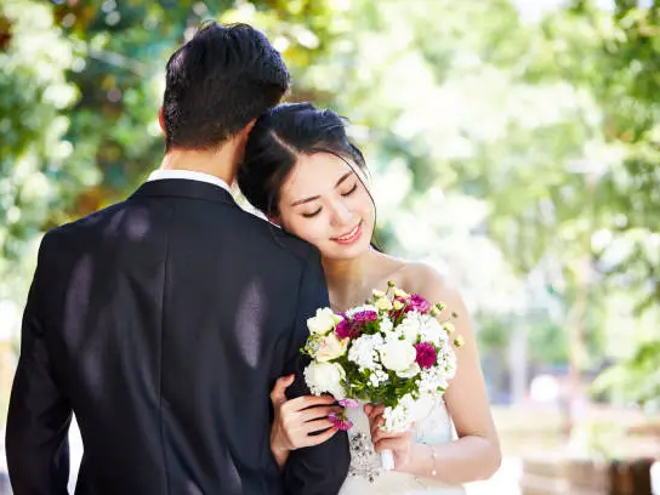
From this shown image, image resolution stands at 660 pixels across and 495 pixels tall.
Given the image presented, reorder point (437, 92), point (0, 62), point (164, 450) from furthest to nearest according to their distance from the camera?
point (437, 92) → point (0, 62) → point (164, 450)

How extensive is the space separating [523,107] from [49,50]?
660cm

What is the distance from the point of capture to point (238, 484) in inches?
102

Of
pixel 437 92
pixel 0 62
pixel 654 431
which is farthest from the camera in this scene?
pixel 437 92

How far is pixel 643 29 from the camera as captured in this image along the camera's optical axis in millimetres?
6675

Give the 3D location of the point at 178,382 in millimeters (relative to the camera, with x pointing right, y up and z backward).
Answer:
(-362, -324, -2541)

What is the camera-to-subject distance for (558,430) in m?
23.1

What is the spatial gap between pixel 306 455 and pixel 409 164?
497 inches

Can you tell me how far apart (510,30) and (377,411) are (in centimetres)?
1077

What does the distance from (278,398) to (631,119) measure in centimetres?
728

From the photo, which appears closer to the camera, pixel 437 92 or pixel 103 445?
pixel 103 445

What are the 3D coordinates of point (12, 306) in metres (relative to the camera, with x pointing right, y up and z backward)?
(-3.58, -0.66, -12.01)

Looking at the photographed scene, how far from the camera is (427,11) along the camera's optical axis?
13863 mm

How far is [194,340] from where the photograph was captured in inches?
100

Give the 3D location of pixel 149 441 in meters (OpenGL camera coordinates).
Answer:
(-0.43, -0.46, -2.55)

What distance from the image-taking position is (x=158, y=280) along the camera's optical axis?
2.56 metres

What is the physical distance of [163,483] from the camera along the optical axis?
100 inches

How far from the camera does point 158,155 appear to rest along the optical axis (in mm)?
12983

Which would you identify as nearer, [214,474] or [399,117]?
[214,474]

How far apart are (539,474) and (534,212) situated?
4.15 m

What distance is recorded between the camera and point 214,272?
258 centimetres

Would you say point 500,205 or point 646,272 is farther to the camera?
point 500,205

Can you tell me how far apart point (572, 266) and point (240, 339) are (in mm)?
11965
